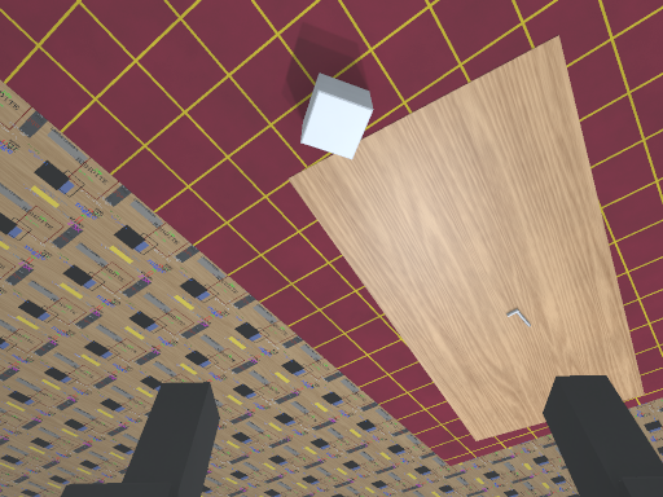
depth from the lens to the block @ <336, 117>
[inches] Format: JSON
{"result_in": 12.8}

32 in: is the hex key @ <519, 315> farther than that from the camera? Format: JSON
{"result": false}

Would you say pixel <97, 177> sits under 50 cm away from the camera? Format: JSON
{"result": false}

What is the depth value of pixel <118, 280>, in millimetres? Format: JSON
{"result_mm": 1364}

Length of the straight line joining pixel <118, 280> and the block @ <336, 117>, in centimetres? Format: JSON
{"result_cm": 124.6}

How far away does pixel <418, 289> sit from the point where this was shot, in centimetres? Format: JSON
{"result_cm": 48.8}

